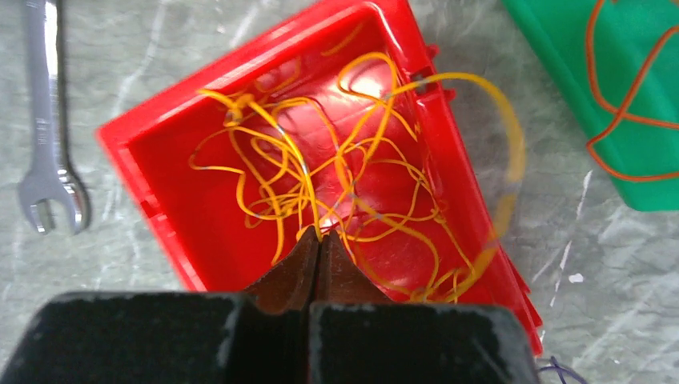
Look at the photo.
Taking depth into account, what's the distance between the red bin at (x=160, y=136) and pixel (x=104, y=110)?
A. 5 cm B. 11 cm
B
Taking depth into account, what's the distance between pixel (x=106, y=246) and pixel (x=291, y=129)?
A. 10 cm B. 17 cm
B
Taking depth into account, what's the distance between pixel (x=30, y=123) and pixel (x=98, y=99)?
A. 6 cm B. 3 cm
A
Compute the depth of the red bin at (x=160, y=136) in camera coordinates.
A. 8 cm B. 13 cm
B
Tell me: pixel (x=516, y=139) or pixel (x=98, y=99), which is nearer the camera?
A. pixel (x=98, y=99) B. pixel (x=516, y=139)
B
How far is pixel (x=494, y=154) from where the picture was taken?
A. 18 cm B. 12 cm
A
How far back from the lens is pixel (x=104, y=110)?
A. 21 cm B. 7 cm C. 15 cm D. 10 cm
A
